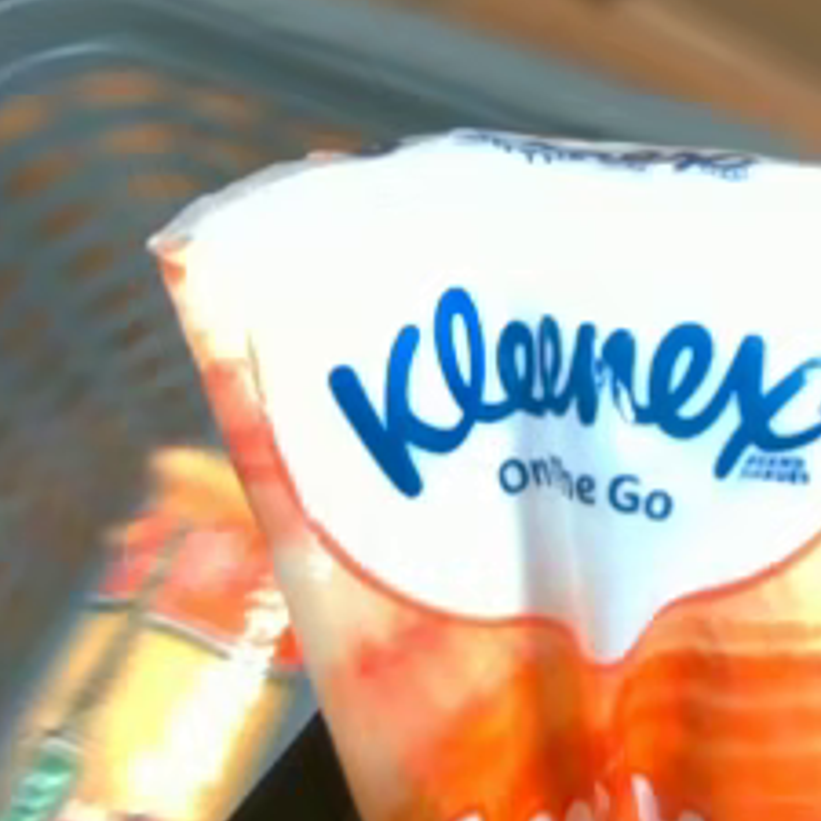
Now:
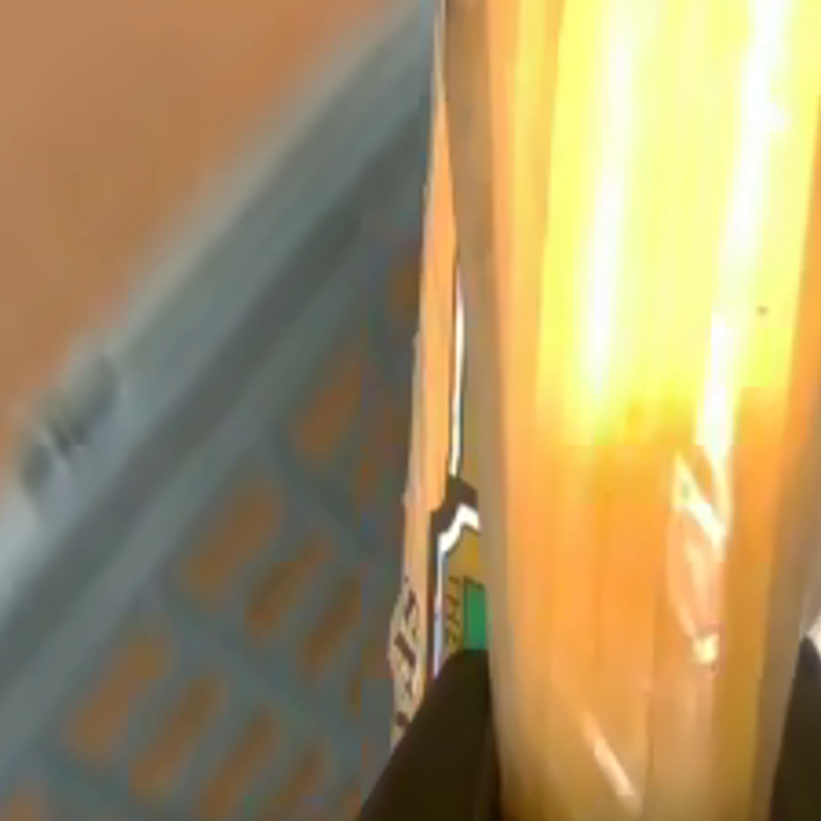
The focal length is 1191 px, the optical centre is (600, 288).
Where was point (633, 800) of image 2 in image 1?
moved
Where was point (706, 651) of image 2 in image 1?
moved
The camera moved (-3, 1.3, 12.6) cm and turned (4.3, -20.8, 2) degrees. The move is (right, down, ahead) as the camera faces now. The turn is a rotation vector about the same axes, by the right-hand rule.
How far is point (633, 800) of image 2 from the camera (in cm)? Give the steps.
Same point in image 1: it moved, so can't triangulate
Depth ~ 6.3 cm
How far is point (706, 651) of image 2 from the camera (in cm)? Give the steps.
Same point in image 1: it moved, so can't triangulate
Depth ~ 6.3 cm
